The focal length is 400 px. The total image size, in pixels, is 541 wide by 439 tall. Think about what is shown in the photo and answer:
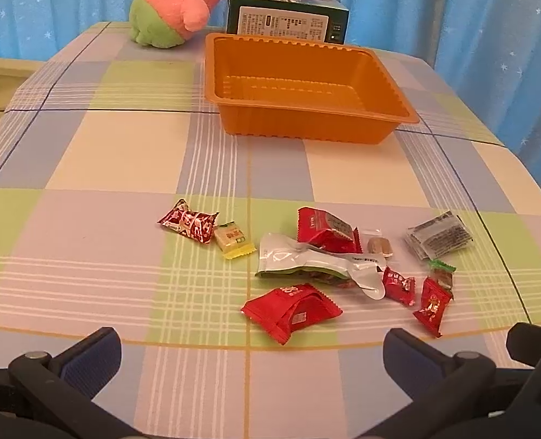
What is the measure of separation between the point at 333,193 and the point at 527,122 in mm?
911

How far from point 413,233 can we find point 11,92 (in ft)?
4.089

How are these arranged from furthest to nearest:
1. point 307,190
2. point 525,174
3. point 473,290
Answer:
point 525,174 > point 307,190 > point 473,290

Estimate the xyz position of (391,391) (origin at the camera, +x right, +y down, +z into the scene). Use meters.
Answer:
(0.094, 0.132, 0.281)

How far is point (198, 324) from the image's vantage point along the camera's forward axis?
0.304 metres

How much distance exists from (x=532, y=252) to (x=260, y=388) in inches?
14.82

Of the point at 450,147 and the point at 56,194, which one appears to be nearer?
the point at 56,194

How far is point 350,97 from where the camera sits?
61.9cm

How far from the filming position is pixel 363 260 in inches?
13.67

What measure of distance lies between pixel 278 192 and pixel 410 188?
0.172 meters

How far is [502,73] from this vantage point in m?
0.881

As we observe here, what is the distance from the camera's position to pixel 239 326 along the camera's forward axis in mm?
308

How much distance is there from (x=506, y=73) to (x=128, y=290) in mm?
1021

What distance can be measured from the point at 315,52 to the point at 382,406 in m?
0.523

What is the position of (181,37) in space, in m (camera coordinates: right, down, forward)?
(-0.159, -0.334, 0.671)

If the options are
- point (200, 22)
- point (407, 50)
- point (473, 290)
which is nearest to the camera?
point (473, 290)

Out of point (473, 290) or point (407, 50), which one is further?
point (407, 50)

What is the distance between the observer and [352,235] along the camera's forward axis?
14.61 inches

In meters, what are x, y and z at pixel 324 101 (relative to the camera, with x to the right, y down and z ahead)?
(0.084, -0.182, 0.600)

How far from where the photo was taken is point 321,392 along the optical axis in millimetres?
275

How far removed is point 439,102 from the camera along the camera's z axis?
695 mm

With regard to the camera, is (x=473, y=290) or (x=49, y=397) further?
(x=473, y=290)

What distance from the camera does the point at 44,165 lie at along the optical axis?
16.22 inches
